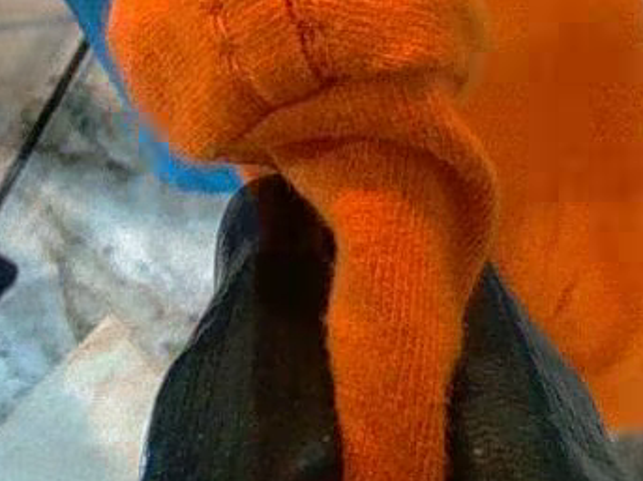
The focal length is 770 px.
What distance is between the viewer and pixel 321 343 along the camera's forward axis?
63 millimetres

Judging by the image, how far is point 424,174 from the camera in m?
0.061

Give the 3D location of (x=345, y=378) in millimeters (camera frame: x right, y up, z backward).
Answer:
(2, -11, -60)

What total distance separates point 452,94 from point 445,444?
0.090 ft

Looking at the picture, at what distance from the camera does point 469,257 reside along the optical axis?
6.4 cm

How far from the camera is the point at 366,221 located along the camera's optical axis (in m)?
0.060

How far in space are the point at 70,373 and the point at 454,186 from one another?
1.025 metres

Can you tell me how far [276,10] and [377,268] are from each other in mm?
22

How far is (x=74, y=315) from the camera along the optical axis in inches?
41.17

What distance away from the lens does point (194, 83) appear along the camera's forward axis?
0.204ft

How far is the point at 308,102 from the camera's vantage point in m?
0.060

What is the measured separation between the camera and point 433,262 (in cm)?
6.1

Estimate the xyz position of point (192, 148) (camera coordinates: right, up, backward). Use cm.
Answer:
(-1.1, 0.8, -6.6)

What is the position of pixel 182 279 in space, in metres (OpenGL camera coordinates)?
(-0.186, -0.051, -1.010)

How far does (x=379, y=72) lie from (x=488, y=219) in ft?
0.054

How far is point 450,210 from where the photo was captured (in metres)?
0.062

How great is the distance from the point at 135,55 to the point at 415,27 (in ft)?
0.084
